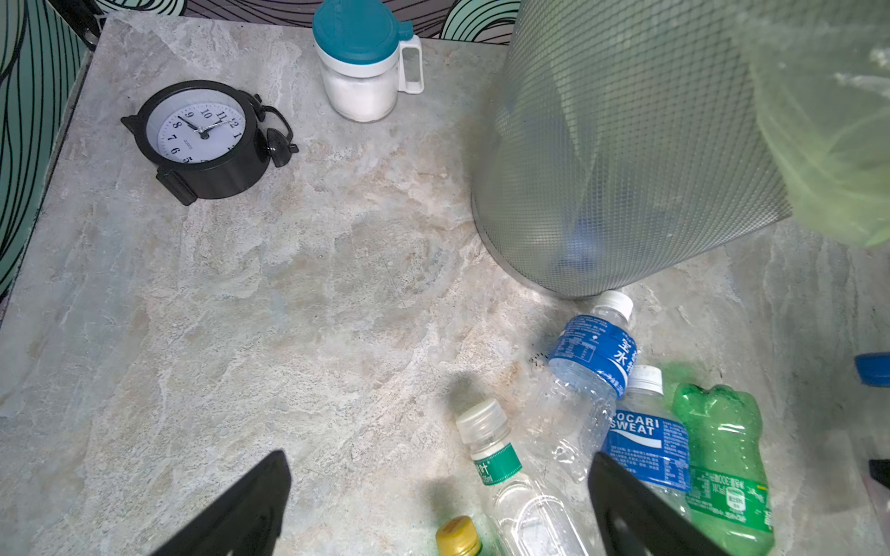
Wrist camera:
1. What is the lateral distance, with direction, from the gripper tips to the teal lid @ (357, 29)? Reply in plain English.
That's 7.5 cm to the left.
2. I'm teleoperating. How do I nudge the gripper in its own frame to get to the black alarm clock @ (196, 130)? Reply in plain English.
23.5 cm to the left, 7.8 cm up and 28.2 cm forward from the fingertips.
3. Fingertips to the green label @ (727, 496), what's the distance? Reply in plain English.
That's about 28.8 cm.
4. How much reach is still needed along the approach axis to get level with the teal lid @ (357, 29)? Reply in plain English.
31.7 cm forward.
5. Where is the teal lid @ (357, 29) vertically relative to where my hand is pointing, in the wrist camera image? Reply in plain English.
Move 16.0 cm up.
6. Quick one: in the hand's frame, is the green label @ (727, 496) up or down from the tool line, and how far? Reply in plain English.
For the arm to point straight at the green label @ (727, 496), its up/down shift in the tool frame is 15.8 cm down.
